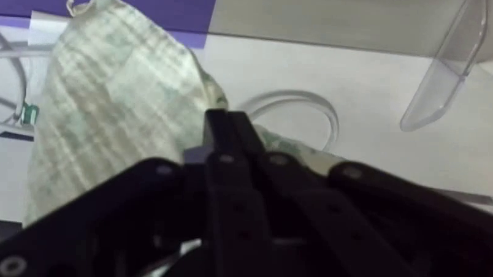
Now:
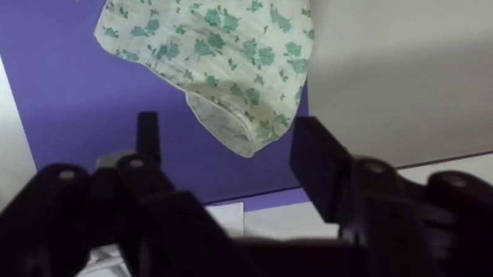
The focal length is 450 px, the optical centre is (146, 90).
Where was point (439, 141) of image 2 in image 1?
[319, 19]
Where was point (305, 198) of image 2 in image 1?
[199, 41]
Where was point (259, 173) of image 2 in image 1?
[167, 5]
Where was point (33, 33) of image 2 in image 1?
out of view
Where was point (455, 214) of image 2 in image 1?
on the gripper
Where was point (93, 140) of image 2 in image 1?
out of view
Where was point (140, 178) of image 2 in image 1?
on the gripper
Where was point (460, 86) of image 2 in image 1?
out of view
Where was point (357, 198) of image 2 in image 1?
on the gripper
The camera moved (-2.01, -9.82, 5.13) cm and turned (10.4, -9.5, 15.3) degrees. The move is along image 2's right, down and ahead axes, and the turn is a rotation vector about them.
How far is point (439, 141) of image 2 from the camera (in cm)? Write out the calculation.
In image 1: (319, 19)
Lens distortion: small
Corrected for the turn = (319, 19) rotated by (-10.4, 9.5, -15.3) degrees = (389, 42)
Shift in y = 42 - 141 = -99 px
Pixels from centre = 42 - 90 = -48 px
Depth = (focal length * move down - pixels from centre * move ahead) / shift = (450 * (-9.82) - (-48) * 5.13) / (-99) = (-4419 - (-246.24)) / (-99) = -4172.76 / (-99) = 42.1 cm
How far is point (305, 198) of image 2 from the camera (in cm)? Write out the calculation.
In image 1: (199, 41)
Lens distortion: small
Corrected for the turn = (199, 41) rotated by (-10.4, 9.5, -15.3) degrees = (271, 99)
Shift in y = 99 - 198 = -99 px
Pixels from centre = 99 - 90 = 9 px
Depth = (focal length * move down - pixels from centre * move ahead) / shift = (450 * (-9.82) - 9 * 5.13) / (-99) = (-4419 - 46.17) / (-99) = -4465.17 / (-99) = 45.1 cm
